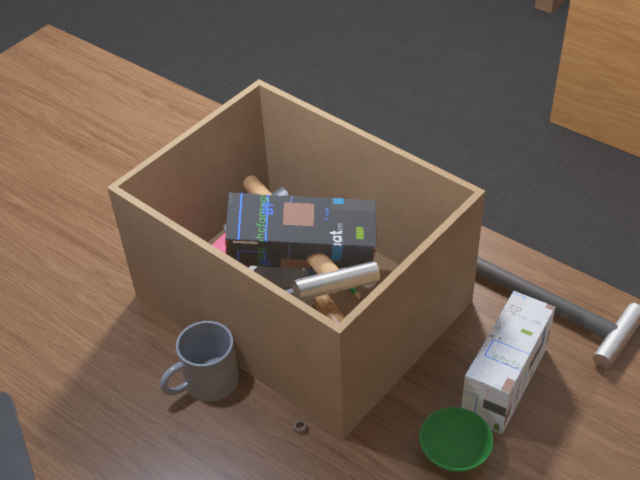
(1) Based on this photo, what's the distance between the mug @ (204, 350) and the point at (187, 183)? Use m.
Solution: 0.25m
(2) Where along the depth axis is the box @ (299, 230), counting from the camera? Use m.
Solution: 1.24m
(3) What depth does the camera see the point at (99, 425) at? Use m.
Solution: 1.28m
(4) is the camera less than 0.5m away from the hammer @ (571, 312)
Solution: no
